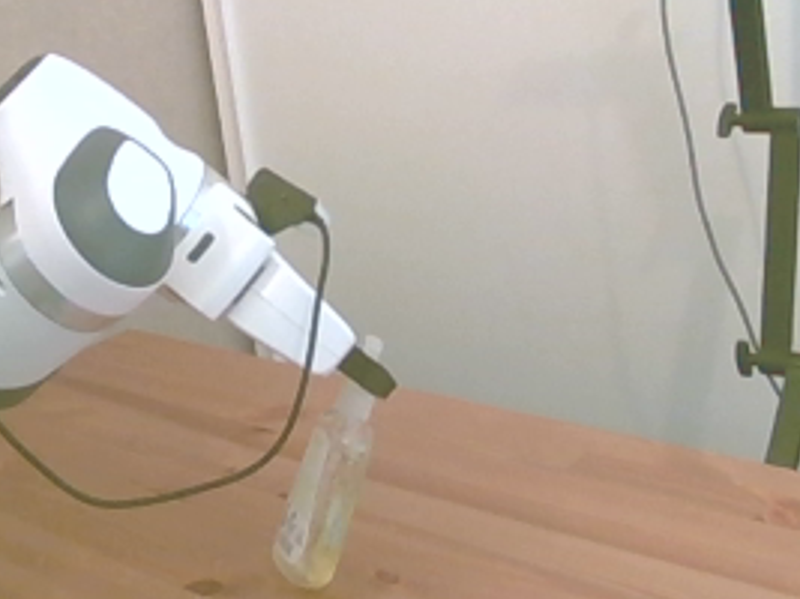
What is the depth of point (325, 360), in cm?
73.7
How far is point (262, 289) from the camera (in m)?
0.725
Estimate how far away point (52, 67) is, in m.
0.722
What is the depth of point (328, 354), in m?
0.737
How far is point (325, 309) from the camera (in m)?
0.731
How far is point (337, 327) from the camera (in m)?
0.735
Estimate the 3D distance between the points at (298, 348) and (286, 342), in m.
0.009
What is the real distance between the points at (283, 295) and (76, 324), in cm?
12.9
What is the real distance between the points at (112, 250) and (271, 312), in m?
0.125
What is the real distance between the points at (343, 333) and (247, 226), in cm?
9.0
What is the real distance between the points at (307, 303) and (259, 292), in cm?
3.0
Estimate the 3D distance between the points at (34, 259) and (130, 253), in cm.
5.2
